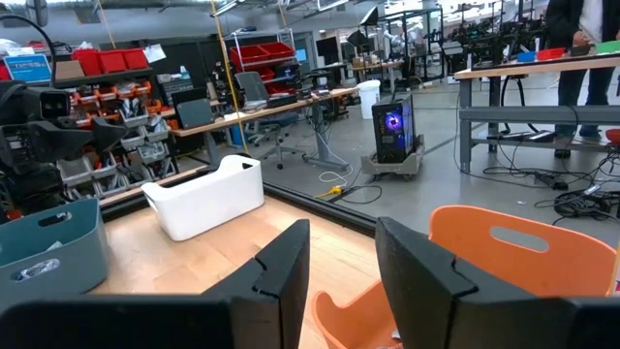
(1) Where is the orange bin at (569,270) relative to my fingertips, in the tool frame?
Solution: It's 19.7 cm to the right, 10.3 cm down and 11.3 cm forward.
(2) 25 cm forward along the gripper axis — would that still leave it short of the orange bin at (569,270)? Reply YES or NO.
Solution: NO
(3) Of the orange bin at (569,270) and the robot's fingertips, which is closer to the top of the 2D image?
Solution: The robot's fingertips are closer to the top edge than the orange bin at (569,270).
